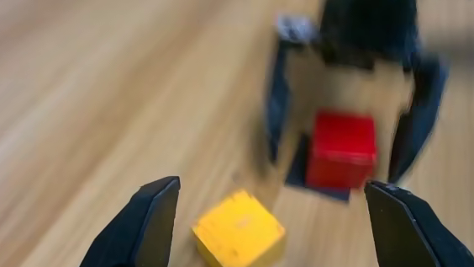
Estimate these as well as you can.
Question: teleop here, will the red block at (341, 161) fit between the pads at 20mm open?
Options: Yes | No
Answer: No

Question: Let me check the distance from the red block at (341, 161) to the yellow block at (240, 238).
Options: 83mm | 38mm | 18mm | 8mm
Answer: 83mm

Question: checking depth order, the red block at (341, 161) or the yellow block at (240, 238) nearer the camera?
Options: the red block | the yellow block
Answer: the yellow block

